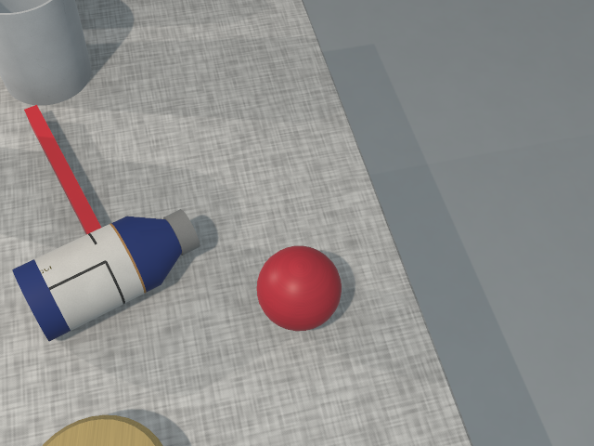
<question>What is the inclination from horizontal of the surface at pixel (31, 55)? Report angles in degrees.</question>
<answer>Approx. 89 degrees</answer>
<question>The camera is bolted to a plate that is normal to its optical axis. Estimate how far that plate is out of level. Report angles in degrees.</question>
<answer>Approx. 35 degrees</answer>
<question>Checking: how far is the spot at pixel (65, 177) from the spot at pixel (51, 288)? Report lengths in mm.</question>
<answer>Approx. 119 mm</answer>
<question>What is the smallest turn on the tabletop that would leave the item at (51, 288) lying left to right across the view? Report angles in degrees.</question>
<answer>Approx. 32 degrees</answer>
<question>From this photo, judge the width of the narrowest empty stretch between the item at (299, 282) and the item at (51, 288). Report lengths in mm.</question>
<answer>Approx. 50 mm</answer>
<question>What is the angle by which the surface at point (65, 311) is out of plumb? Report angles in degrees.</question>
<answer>Approx. 27 degrees</answer>
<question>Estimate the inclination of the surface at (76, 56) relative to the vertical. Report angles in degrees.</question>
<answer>Approx. 2 degrees</answer>
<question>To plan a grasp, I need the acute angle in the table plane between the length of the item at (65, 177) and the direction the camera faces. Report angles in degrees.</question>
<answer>Approx. 32 degrees</answer>
